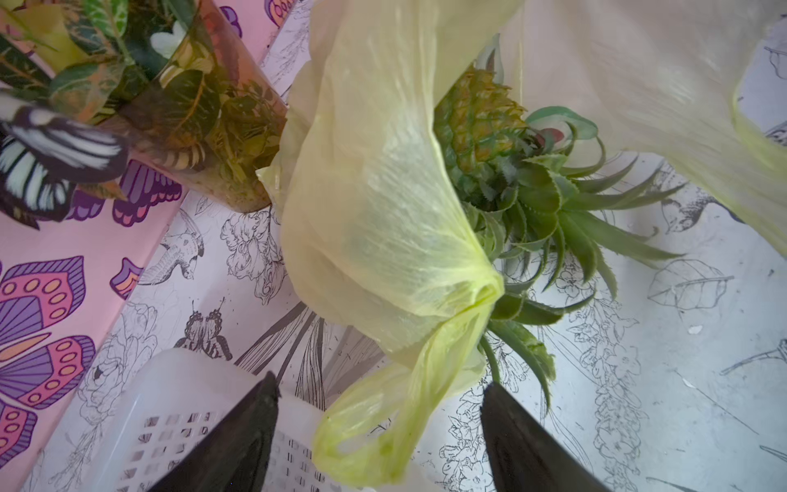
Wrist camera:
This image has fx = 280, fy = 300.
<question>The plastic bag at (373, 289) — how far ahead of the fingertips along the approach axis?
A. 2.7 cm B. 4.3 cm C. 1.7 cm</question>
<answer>A</answer>
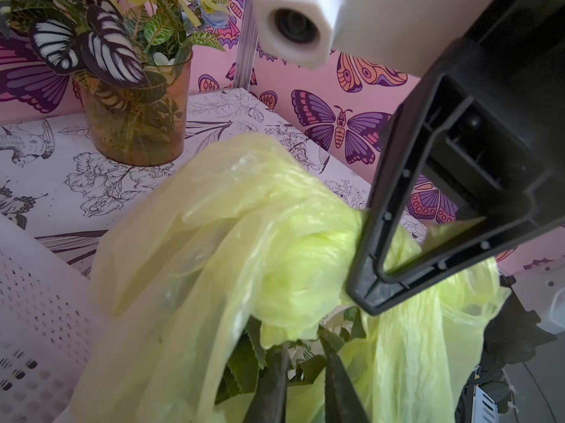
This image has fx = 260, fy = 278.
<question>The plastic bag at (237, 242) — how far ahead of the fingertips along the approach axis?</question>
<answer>1.0 cm</answer>
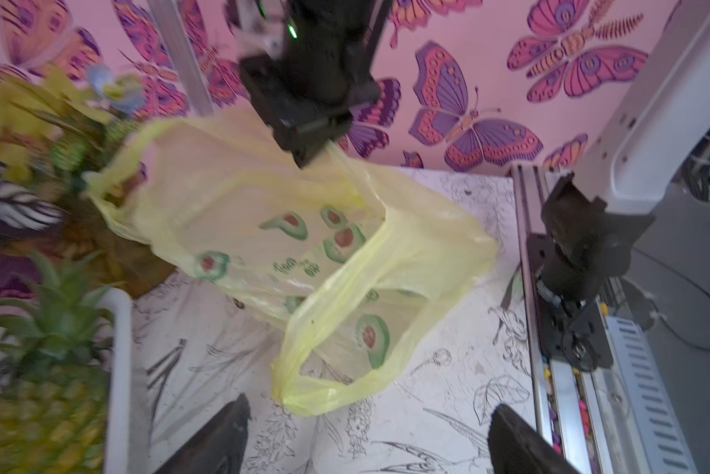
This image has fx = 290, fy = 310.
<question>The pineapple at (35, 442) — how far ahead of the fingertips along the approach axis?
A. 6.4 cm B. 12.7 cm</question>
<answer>A</answer>
